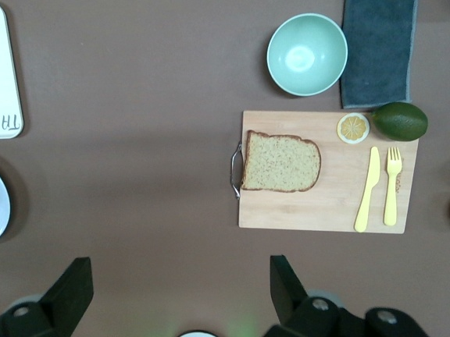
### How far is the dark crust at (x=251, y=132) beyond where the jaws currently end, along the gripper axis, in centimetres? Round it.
It's 42 centimetres.

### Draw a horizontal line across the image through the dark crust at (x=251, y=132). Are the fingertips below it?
Yes.

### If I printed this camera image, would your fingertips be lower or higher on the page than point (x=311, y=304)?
The fingertips are higher in the camera image.

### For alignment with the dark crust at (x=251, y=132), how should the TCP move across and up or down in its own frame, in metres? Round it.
In gripper coordinates, pointing the fingers straight at the dark crust at (x=251, y=132) calls for a shift of 0.11 metres to the right and 0.05 metres up.

